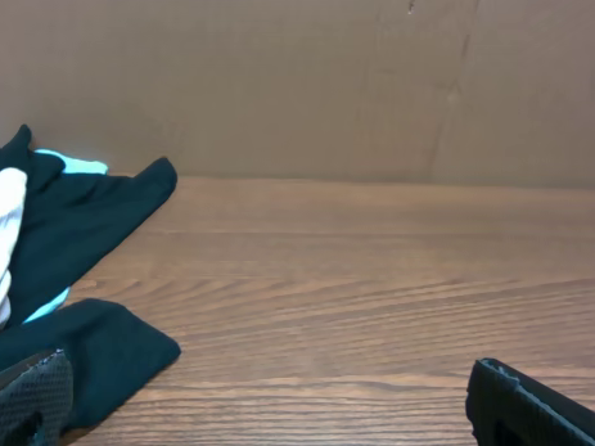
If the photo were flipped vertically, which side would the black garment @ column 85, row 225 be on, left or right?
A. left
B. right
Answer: A.
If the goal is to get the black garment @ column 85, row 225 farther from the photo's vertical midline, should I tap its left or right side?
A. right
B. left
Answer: A.
